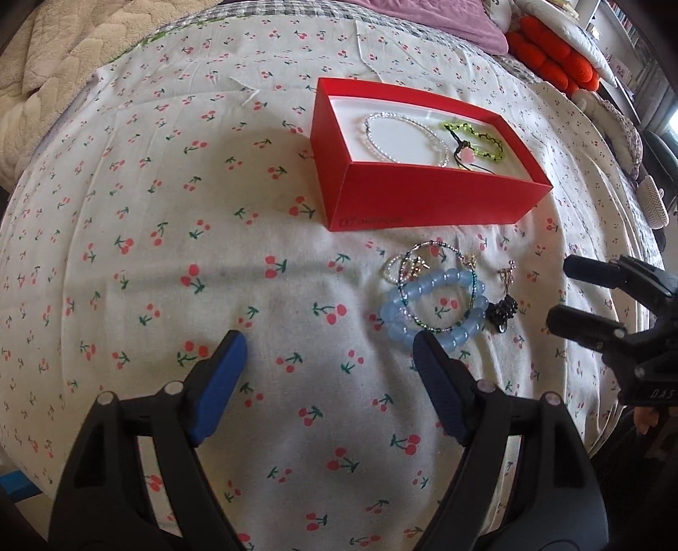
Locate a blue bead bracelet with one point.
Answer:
(392, 316)

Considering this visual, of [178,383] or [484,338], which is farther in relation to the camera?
[484,338]

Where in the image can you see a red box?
[423, 199]

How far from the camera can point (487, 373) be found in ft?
0.437

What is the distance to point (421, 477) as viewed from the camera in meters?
0.104

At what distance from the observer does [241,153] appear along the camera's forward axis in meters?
0.164

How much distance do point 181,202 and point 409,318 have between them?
159mm

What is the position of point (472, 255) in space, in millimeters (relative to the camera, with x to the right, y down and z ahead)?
(106, -9, 171)

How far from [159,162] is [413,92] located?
0.200m

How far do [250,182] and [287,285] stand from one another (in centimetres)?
7.3

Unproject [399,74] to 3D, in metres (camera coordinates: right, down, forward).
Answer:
(0.091, -0.245, 0.257)

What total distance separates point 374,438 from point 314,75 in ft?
1.036

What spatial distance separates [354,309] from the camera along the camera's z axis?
140mm

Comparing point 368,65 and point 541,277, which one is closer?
point 541,277

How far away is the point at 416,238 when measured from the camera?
0.168 metres

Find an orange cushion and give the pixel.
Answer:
(549, 65)

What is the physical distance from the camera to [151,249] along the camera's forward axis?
0.432 ft

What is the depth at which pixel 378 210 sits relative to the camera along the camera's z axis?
146mm

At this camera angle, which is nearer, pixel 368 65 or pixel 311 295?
pixel 311 295

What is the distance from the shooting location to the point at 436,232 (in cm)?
17.2
